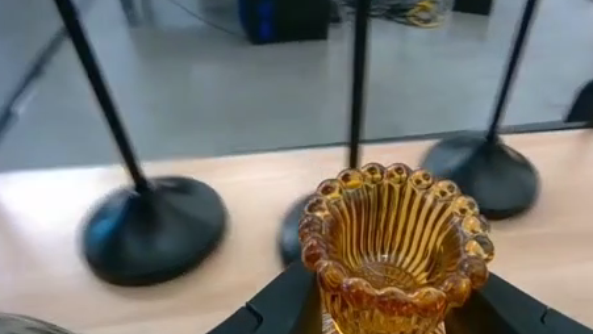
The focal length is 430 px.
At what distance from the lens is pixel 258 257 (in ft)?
0.679

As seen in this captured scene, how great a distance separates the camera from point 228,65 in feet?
7.623

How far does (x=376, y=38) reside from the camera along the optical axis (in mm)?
2556

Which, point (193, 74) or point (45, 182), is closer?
point (45, 182)

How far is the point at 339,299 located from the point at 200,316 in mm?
118

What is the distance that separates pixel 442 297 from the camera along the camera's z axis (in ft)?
0.241

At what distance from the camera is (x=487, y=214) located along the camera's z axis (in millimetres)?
228

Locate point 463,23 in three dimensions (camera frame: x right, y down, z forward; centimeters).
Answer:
(109.9, -94.5, 275.0)

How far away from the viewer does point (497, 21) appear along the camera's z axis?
276.2cm

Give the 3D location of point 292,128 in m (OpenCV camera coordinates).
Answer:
(-0.011, -0.164, 1.861)

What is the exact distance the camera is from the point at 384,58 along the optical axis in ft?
7.746

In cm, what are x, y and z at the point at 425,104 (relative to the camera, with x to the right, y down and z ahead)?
(61.5, -29.7, 199.4)

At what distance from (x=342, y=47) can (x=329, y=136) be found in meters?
0.866

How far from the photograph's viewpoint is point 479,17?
2.806 m

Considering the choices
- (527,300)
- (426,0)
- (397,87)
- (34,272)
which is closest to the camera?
(527,300)

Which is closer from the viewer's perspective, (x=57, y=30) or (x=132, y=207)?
(x=132, y=207)

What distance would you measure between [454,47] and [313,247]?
2.645 meters

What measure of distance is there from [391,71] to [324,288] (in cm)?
227.5

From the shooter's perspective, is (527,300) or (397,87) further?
(397,87)

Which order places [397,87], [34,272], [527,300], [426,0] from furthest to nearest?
1. [426,0]
2. [397,87]
3. [34,272]
4. [527,300]

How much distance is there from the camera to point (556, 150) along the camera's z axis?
0.277m

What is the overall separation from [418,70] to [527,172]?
2133 millimetres

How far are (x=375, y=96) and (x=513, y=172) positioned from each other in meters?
1.860
